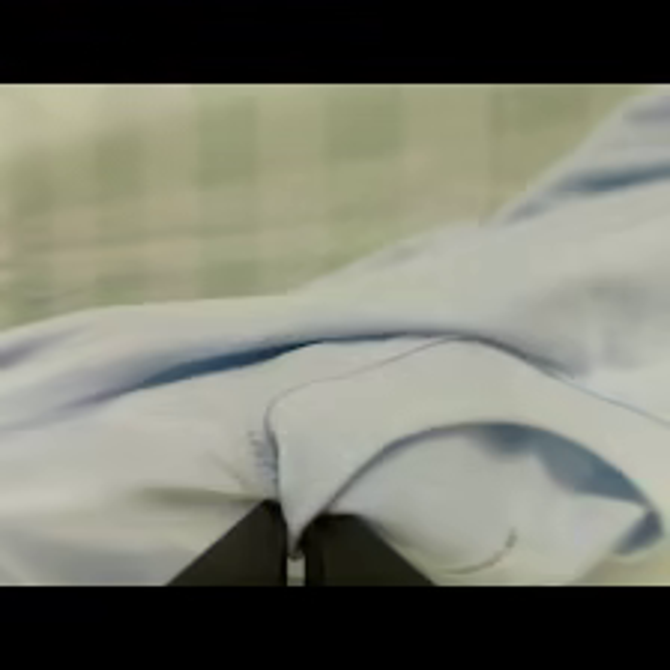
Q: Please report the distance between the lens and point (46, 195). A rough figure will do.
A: About 17 inches
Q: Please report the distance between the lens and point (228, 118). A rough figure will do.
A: About 14 inches
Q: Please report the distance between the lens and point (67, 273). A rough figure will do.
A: About 17 inches
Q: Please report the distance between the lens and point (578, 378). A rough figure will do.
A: About 10 inches
